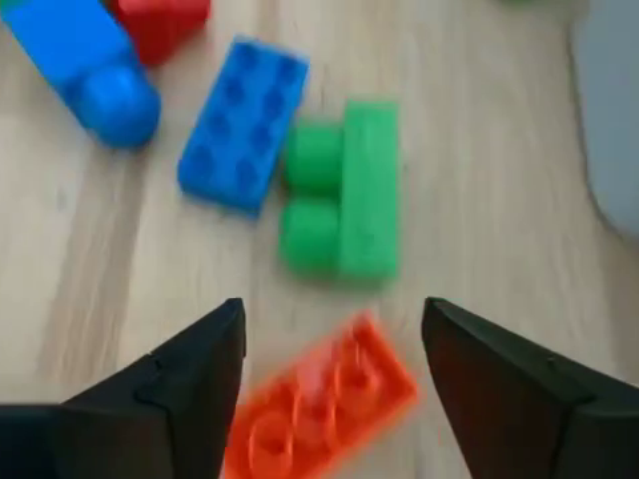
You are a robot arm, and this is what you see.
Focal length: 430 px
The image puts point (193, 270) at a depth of 15.8cm.
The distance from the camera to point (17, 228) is 15.4cm.
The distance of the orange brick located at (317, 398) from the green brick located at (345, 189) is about 6.9cm.
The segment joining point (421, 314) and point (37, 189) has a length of 15.5cm.
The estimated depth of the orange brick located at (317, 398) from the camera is 14.1cm.
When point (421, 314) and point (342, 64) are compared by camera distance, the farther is point (342, 64).
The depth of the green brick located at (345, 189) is 14.4cm.
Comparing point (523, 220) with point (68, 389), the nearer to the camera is point (68, 389).
